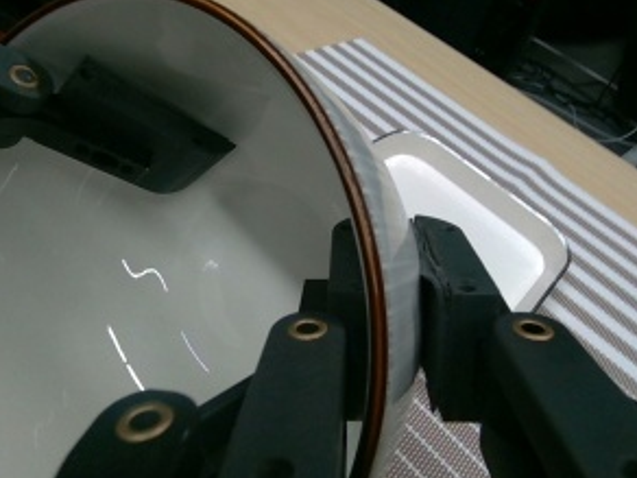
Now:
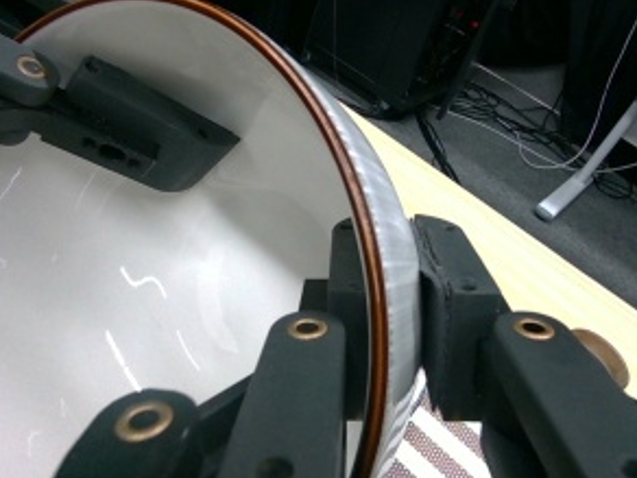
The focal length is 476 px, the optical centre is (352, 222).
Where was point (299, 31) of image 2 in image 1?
hidden
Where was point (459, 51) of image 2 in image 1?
[517, 23]
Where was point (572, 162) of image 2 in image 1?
[629, 136]
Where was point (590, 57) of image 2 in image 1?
out of view
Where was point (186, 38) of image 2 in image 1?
moved
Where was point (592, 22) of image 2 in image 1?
out of view
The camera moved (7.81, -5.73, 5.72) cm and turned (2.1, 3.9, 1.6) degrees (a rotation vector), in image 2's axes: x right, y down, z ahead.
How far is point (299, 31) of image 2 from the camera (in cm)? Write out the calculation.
Same point in image 1: hidden, so can't triangulate
Depth ≈ 164.3 cm
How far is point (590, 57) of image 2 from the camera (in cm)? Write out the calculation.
Same point in image 1: out of view, so can't triangulate
Depth ≈ 177.6 cm
